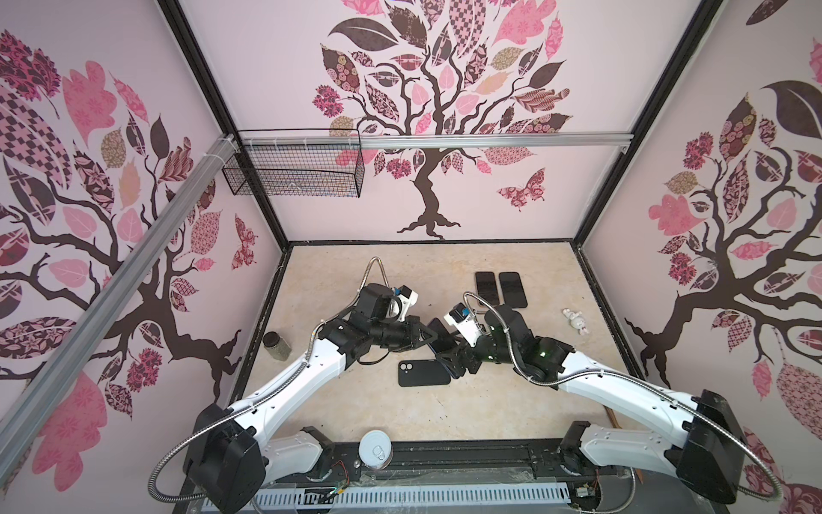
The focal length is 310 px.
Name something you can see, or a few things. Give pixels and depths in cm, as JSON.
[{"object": "small white figurine", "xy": [577, 321], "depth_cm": 97.9}, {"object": "black wire basket", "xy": [268, 162], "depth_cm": 96.7}, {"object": "white slotted cable duct", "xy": [555, 493], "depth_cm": 71.9}, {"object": "glass spice jar", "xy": [275, 345], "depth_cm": 86.3}, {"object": "white round can", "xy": [376, 450], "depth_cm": 72.0}]
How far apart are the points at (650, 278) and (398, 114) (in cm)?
83.6
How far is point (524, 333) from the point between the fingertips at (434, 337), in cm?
23.1
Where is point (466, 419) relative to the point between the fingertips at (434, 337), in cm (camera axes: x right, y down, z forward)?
8.8, 23.5, 7.6
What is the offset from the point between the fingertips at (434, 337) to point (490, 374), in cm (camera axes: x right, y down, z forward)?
17.0, 14.0, 15.1
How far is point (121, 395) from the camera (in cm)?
58.6
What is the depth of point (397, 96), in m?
0.86
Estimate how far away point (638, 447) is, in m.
0.53
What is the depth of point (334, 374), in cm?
53.0
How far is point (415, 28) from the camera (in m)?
0.74
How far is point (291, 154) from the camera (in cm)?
94.9
